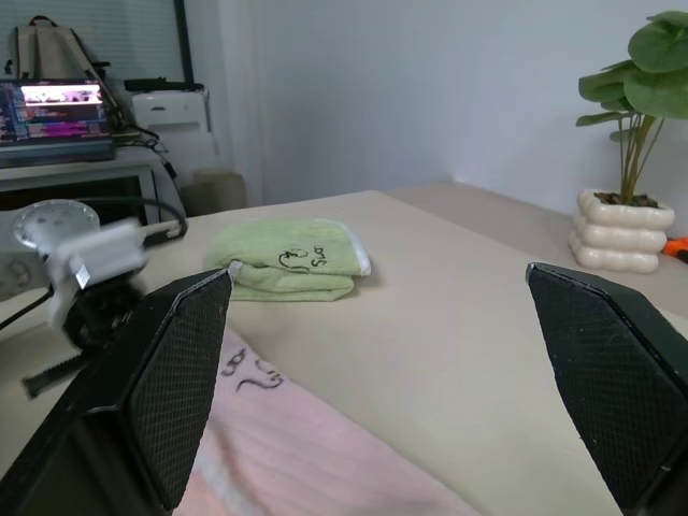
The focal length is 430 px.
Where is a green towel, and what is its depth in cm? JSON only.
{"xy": [292, 260], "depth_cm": 43.3}
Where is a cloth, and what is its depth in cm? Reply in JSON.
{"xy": [281, 454], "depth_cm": 25.2}
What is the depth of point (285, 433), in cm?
26.7
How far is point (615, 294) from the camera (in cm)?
7.5
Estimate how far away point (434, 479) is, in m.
0.237
